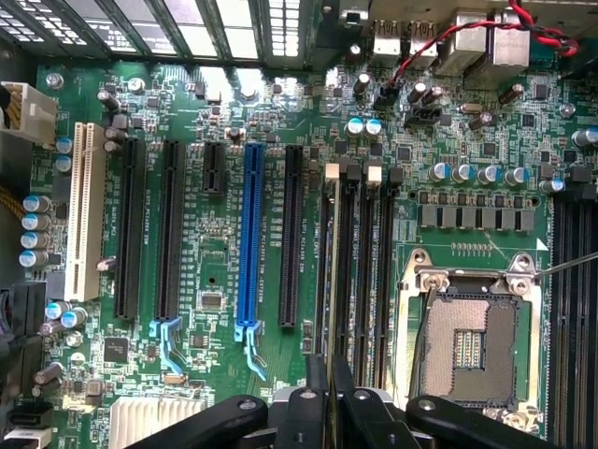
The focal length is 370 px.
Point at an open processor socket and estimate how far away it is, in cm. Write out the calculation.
Pixel: (466, 347)
Endpoints: (396, 334), (539, 343)
Span in pixels = √((539 − 396)² + (343 − 334)²) = 143 px
Real span ≈ 7.8 cm
Distance = focal length × real span / span in pixels = 370 × 7.8 / 143 = 20.2 cm
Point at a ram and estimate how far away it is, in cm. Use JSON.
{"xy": [328, 271], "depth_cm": 19.2}
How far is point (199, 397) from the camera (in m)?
0.188
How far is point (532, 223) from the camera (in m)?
0.189
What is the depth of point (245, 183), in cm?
18.3
